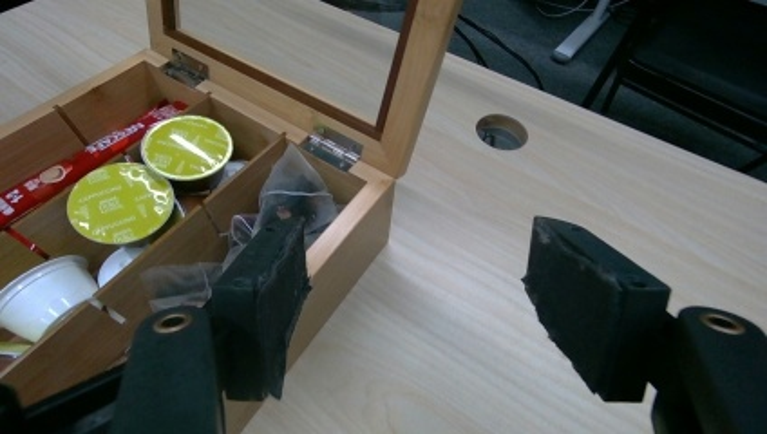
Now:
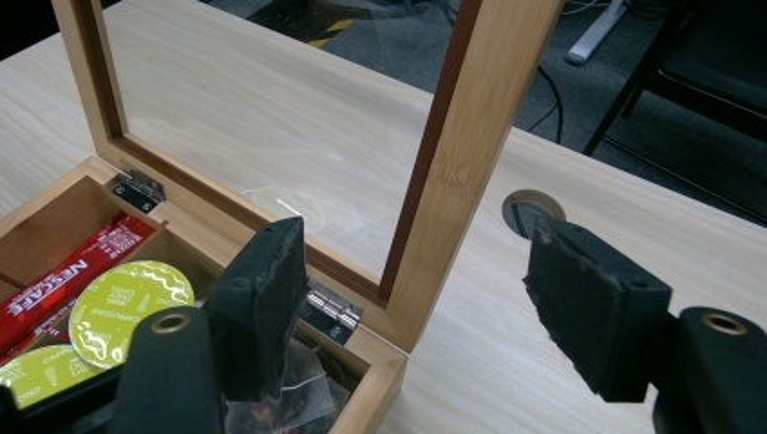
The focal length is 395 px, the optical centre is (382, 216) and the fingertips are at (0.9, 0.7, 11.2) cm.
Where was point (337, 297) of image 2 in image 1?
[344, 138]
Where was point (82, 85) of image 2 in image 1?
out of view
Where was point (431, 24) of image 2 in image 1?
out of view
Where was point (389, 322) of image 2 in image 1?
[382, 151]
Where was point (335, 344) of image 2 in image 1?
[340, 172]
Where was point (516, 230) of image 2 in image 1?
[487, 143]
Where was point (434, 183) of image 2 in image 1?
[418, 21]
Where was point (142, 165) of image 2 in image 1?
[190, 50]
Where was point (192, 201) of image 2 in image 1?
[232, 76]
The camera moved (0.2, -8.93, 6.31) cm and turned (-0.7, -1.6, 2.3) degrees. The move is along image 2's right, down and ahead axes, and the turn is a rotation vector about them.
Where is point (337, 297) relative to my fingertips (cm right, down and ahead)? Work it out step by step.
Match in image 1: (344, 138)
Lens distortion: small
Corrected for the turn = (344, 138) rotated by (0.7, 1.6, -2.3) degrees = (352, 135)
Disparity in y = 135 - 297 = -162 px
Pixels from centre = 135 - 216 = -81 px
Depth = (focal length * move down - pixels from centre * move ahead) / disparity = (395 * (-8.93) - (-81) * 6.31) / (-162) = (-3527.35 - (-511.11)) / (-162) = -3016.24 / (-162) = 18.6 cm
Right of the camera = (x - centre x) * depth / focal length = (337 - 382) * 18.6 / 395 = -2.1 cm
Down from the camera = (y - centre y) * depth / focal length = (297 - 216) * 18.6 / 395 = 3.8 cm
From the fingertips = (right, down, depth) - fingertips = (-2.1, 3.8, 18.6) - (0.9, 0.7, 11.2) = (-3.0, 3.1, 7.4) cm
Is that point where the fingertips would close? no
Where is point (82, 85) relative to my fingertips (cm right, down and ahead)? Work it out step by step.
Match in image 1: out of view, so can't triangulate
Depth by eye: about 21.5 cm
Right of the camera: about -16.6 cm
Down from the camera: about -7.2 cm
From the fingertips = (right, down, depth) - fingertips = (-16.6, -7.2, 21.5) - (0.9, 0.7, 11.2) = (-17.5, -7.9, 10.3) cm
Is that point where the fingertips would close? no
